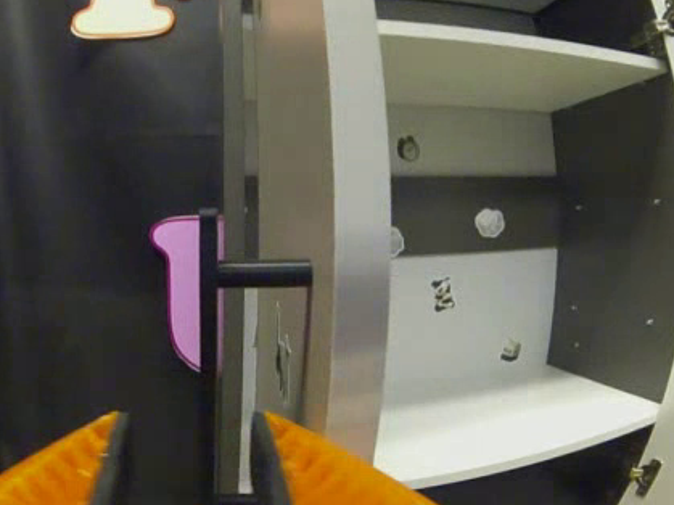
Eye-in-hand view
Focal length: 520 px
camera depth of the point at [591, 217] = 63.2 cm
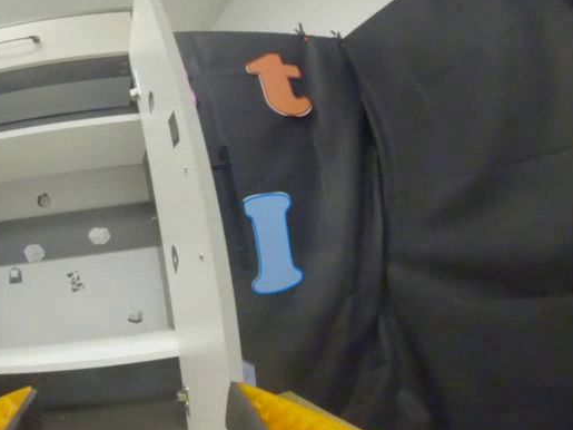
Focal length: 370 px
camera depth of the point at [218, 96] = 106.6 cm
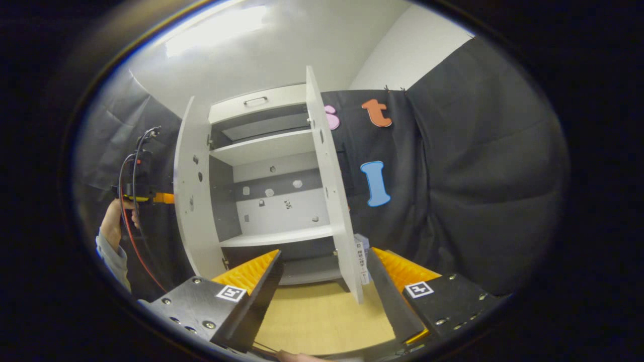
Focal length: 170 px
camera depth of the shoe cabinet @ [266, 151] = 73.7 cm
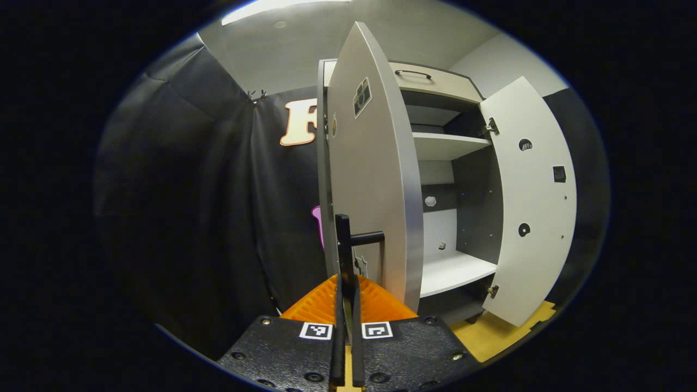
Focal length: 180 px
camera depth of the door handle @ [344, 245] = 11.0 cm
